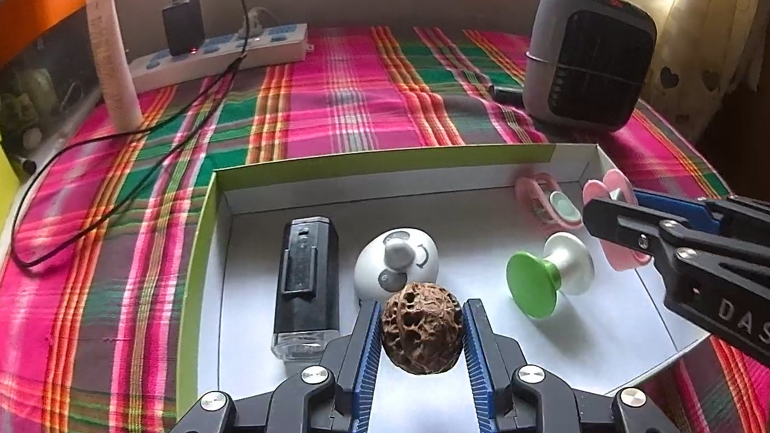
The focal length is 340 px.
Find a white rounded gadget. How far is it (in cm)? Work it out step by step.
Position in the image: (398, 257)
Opposite edges: (354, 280), (435, 246)
Size in pixels = √((435 − 354)² + (280 − 246)²) = 88 px
True size ≈ 4.0 cm
Distance from the camera = focal length × true size ÷ size in pixels = 340 × 4.0 ÷ 88 = 15.5 cm
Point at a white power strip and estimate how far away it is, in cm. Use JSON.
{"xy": [278, 45], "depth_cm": 30.8}
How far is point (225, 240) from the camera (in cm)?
16.1
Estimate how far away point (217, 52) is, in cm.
29.3
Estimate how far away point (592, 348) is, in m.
0.148
